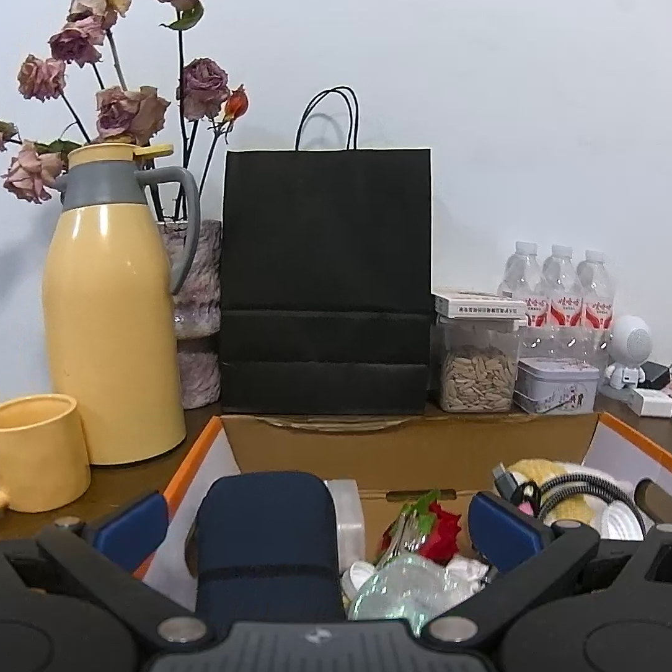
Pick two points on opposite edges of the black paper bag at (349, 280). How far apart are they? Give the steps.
Physical size: about 24.8 cm
Edges: (221, 279), (429, 282)
Apparent size = sqrt((429 - 221)^2 + (282 - 279)^2) = 208 px
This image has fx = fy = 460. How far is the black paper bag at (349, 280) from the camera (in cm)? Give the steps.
Distance = focal length * physical size / apparent size = 460 * 24.8 / 208 = 54.8 cm
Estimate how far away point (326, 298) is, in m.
0.537
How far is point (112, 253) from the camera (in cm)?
37.6
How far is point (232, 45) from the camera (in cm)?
53.8
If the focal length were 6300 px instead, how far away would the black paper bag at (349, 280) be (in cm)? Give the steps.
Distance = focal length * physical size / apparent size = 6300 * 24.8 / 208 = 751.2 cm
